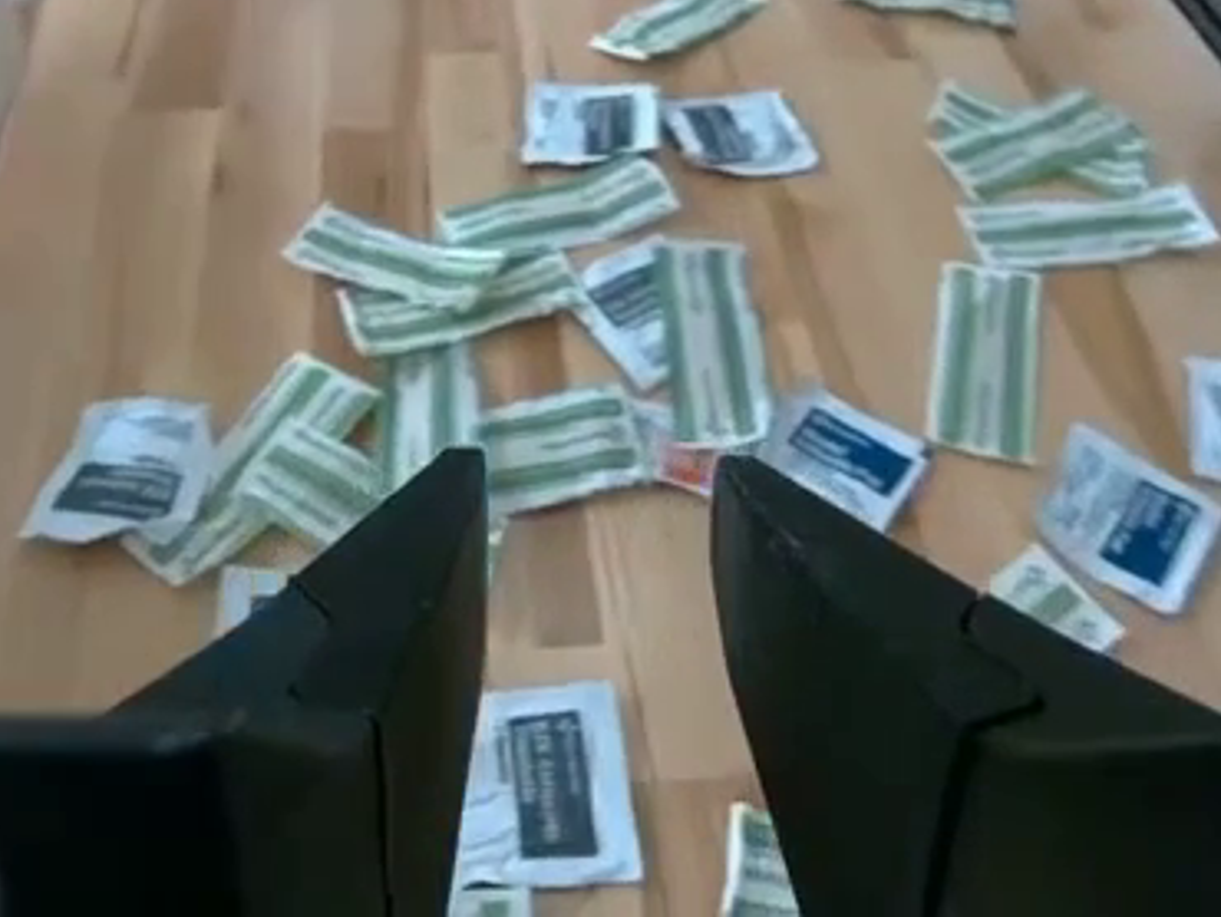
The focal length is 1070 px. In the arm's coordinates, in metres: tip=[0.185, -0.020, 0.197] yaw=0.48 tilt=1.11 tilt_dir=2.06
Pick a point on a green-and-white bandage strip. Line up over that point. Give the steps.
Green-and-white bandage strip: at (569, 212)
Where the gripper would land: below the image
Error right in the image ~ 0.005 m
Error up in the image ~ 0.257 m
Image right, in the arm's axes = (cos(yaw), sin(yaw)) = (cos(0.48), sin(0.48)) = (0.887, 0.462)
Image up, in the arm's axes = (-sin(yaw), cos(yaw)) = (-0.462, 0.887)
Move = error right * image right + error up * image up = 0.005 * (0.887, 0.462) + 0.257 * (-0.462, 0.887) = (-0.114, 0.230) m
New position = tip + move = (0.185, -0.020) + (-0.114, 0.230) = (0.071, 0.210) m
Length of the move = sqrt((-0.114)**2 + 0.230**2) = 0.257 m
Lined up before moving (within 0.02 m)? 0.257 >= 0.02, so no
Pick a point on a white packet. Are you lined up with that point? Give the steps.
White packet: at (1126, 522)
Where the gripper would land: below the image
Error right in the image ~ 0.176 m
Error up in the image ~ 0.124 m
Image right, in the arm's axes = (cos(yaw), sin(yaw)) = (cos(0.48), sin(0.48)) = (0.887, 0.462)
Image up, in the arm's axes = (-sin(yaw), cos(yaw)) = (-0.462, 0.887)
Move = error right * image right + error up * image up = 0.176 * (0.887, 0.462) + 0.124 * (-0.462, 0.887) = (0.099, 0.191) m
New position = tip + move = (0.185, -0.020) + (0.099, 0.191) = (0.284, 0.171) m
Length of the move = sqrt(0.099**2 + 0.191**2) = 0.215 m
Lined up (within 0.02 m)? 0.215 >= 0.02, so no
